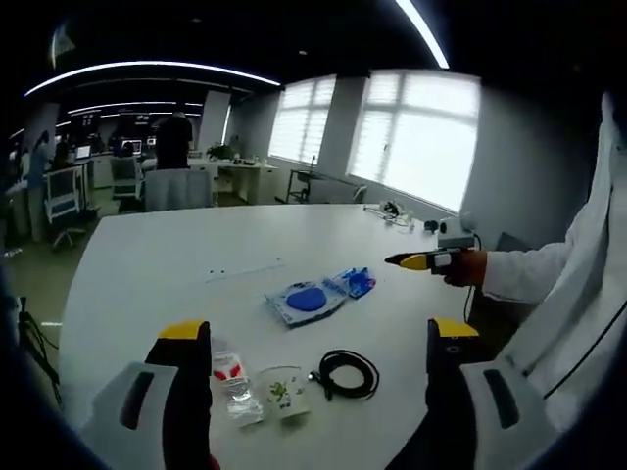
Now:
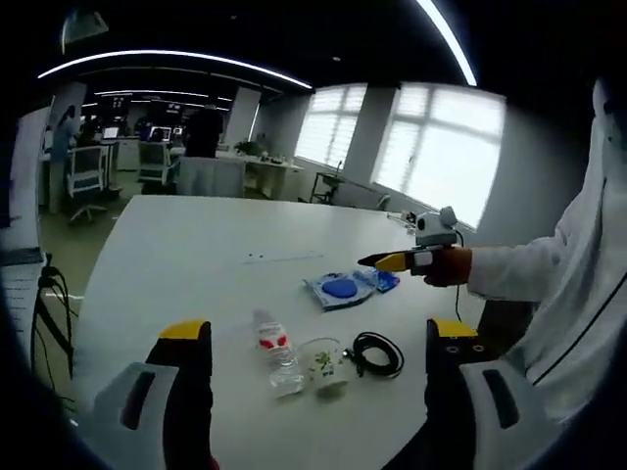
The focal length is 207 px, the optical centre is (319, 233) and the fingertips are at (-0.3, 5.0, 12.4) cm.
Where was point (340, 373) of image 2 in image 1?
[298, 404]
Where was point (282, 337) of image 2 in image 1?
[235, 367]
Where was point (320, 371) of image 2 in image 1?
[277, 403]
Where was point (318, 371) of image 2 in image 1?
[275, 403]
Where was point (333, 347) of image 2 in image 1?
[291, 375]
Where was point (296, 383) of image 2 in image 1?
[255, 413]
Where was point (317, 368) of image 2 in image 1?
[274, 400]
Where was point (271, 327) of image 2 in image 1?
[223, 357]
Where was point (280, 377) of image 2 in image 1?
[239, 407]
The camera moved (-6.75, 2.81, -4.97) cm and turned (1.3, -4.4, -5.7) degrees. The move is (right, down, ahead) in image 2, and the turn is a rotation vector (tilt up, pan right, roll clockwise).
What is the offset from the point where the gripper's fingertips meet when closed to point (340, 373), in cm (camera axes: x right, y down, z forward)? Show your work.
Same point in image 1: (298, 404)
Lens distortion: too large to triangulate
Estimated depth ≈ 26.0 cm
Right of the camera ≈ 3.2 cm
Down from the camera ≈ 21.3 cm
From the fingertips = (right, down, depth) − fingertips = (3.2, 21.3, 26.0) − (-0.3, 5.0, 12.4) = (3.5, 16.3, 13.6) cm
Between the fingers? no
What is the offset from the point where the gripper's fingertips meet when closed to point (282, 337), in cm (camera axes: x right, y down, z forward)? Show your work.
Same point in image 1: (235, 367)
Lens distortion: too large to triangulate
Estimated depth ≈ 29.7 cm
Right of the camera ≈ -5.9 cm
Down from the camera ≈ 16.7 cm
From the fingertips = (right, down, depth) − fingertips = (-5.9, 16.7, 29.7) − (-0.3, 5.0, 12.4) = (-5.6, 11.7, 17.3) cm
Between the fingers? no
